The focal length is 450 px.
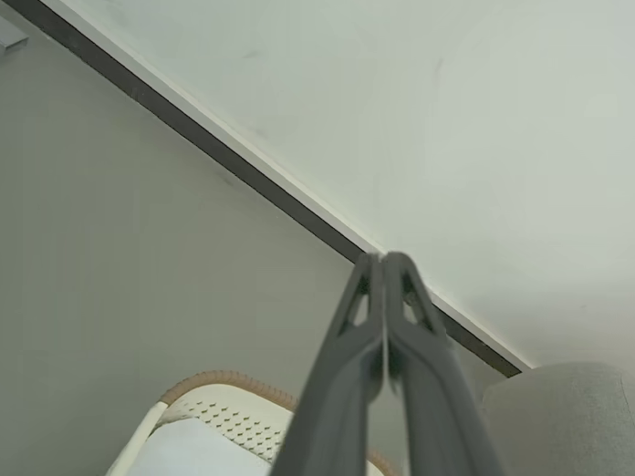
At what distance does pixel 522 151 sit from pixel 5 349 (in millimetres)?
689

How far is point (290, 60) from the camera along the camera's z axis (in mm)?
651

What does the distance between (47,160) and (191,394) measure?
1.270 feet

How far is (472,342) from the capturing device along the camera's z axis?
0.935 meters

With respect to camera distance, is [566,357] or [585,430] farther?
[566,357]

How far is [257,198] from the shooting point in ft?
2.657

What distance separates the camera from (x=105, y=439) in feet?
1.571

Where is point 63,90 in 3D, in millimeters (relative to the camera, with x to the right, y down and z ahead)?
(-365, -213, 680)

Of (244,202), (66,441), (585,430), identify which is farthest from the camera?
(244,202)

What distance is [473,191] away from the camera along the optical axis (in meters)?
0.712

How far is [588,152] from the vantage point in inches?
24.51

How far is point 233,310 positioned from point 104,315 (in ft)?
0.551

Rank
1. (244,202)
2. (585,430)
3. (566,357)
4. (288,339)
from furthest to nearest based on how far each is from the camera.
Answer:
1. (566,357)
2. (244,202)
3. (288,339)
4. (585,430)

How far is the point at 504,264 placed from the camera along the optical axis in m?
0.794

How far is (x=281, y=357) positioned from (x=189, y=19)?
504 mm

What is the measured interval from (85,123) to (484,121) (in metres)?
0.579

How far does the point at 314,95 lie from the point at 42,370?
19.09 inches

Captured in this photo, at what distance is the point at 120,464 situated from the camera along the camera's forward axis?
12.57 inches

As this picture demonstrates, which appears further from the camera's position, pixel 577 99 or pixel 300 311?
pixel 300 311

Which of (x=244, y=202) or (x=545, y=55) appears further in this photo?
(x=244, y=202)

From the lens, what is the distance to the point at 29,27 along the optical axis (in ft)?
2.283

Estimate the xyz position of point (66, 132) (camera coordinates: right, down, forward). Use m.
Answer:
(-0.342, -0.145, 0.647)

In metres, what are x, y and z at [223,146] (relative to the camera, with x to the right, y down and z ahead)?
(-0.155, -0.154, 0.767)
